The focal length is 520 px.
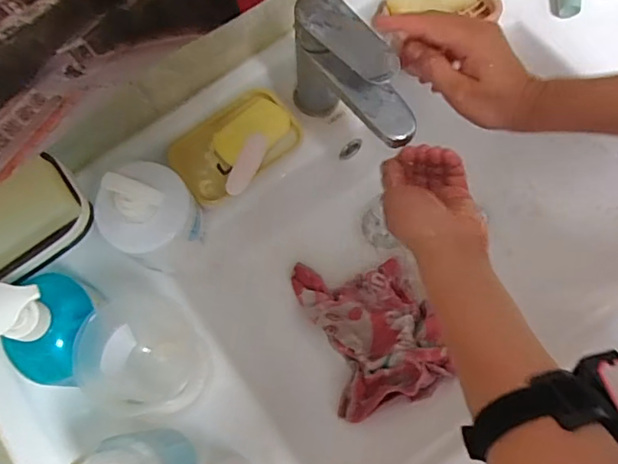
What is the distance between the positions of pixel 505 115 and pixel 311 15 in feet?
0.592

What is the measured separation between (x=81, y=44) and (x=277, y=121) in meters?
0.327

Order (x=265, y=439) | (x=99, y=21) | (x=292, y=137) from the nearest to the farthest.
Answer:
(x=99, y=21) < (x=265, y=439) < (x=292, y=137)

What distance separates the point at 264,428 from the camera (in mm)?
491

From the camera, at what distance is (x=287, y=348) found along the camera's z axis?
597 millimetres

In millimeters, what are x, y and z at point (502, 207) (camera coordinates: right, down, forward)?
(242, -30, 652)

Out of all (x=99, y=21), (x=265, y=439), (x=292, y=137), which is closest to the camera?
(x=99, y=21)

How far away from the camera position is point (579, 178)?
62.5 centimetres

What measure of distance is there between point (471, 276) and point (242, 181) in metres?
0.248

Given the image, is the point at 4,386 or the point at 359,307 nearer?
the point at 4,386

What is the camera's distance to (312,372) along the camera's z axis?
0.591 metres

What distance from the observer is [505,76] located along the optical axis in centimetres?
42.1

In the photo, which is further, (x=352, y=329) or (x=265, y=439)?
(x=352, y=329)

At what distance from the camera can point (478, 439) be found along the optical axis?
0.326 meters

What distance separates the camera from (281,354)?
1.916ft

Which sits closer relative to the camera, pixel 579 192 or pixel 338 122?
pixel 338 122

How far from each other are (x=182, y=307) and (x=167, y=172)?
0.143m

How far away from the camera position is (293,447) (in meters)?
0.490

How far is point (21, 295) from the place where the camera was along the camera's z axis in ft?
1.185

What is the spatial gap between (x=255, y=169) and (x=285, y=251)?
14.6 centimetres

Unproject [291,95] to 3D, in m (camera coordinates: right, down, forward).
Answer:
(-0.020, -0.154, 0.584)

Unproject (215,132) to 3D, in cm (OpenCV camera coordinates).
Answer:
(-9.8, -10.3, 54.1)

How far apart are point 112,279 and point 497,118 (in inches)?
15.39
